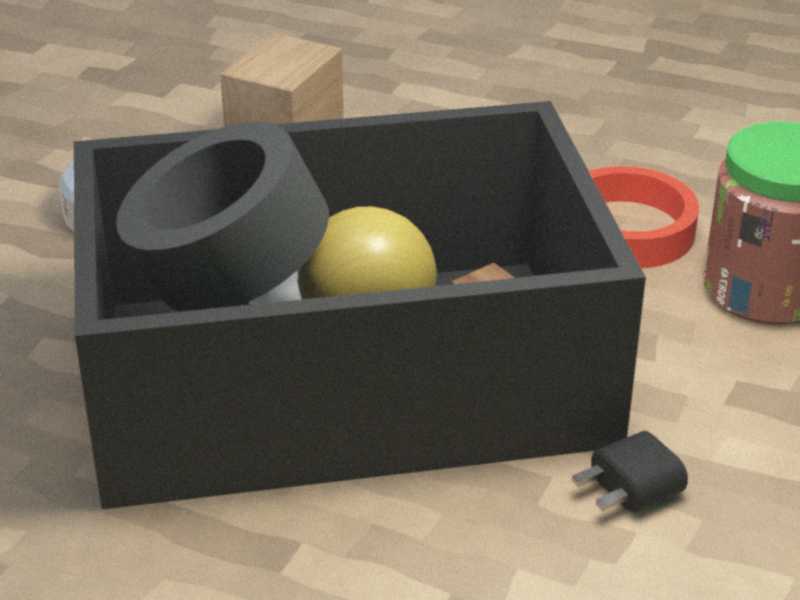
For my depth test, please say which of the point at (514,267) and the point at (434,300) is the farther object.
Answer:
The point at (514,267).
Need the farther of the charger located at (635,472) and the point at (799,124) from the camera.
Answer:
The point at (799,124).
The point at (514,267) is how far from the charger located at (635,472) in centimetres?
Answer:
About 23.3 cm.
Answer this for the image: the point at (281,83) closer to the camera than the point at (508,593)? Reply YES or NO.
Answer:
NO.
